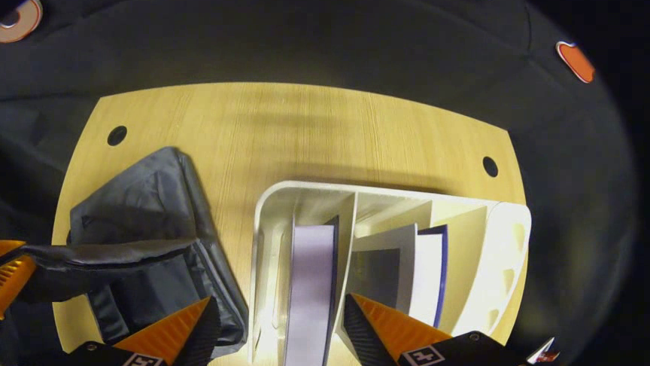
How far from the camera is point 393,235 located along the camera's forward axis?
0.594 feet

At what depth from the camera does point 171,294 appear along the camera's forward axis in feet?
0.87

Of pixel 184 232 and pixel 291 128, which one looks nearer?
pixel 184 232

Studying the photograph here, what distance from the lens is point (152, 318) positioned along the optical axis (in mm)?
241

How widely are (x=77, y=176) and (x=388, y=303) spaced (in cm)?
59.2

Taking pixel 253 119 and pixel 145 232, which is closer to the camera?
pixel 145 232

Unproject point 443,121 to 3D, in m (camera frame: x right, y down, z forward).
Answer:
(0.294, -0.171, 0.520)

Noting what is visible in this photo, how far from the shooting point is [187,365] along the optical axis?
0.06 metres

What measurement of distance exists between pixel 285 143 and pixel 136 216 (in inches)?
11.09

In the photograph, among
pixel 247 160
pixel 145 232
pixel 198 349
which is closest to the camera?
pixel 198 349

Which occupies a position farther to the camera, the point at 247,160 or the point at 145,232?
the point at 247,160

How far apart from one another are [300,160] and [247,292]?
25.1 centimetres

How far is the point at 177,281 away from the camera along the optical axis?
0.27m

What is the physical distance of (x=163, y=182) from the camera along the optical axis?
12.31 inches

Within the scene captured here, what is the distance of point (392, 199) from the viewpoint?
233mm

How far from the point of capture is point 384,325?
9.9 centimetres

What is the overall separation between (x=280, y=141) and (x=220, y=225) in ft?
0.62

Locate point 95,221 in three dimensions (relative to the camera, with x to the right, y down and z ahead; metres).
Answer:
(-0.360, 0.062, 0.248)

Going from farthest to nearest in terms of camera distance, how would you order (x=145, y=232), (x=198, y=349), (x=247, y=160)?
(x=247, y=160) > (x=145, y=232) > (x=198, y=349)

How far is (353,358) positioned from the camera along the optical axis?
0.30 m

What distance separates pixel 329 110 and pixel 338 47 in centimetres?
15.1

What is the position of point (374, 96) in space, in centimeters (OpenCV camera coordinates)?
(11.8, -21.9, 50.1)

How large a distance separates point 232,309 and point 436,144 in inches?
20.21
